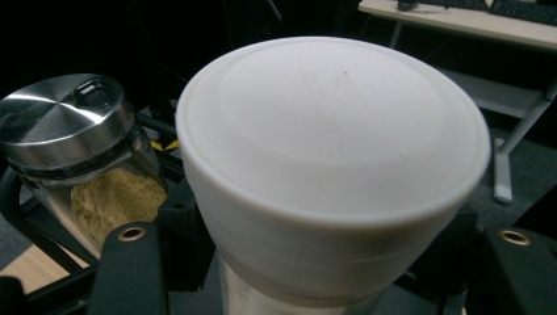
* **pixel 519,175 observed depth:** 1.479 metres
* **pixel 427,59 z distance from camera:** 1.743 metres
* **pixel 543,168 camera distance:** 1.515 metres
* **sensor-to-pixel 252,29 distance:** 1.006 metres
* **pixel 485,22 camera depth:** 1.137 metres
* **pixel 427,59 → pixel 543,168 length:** 0.858 metres
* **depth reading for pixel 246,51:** 0.073 metres
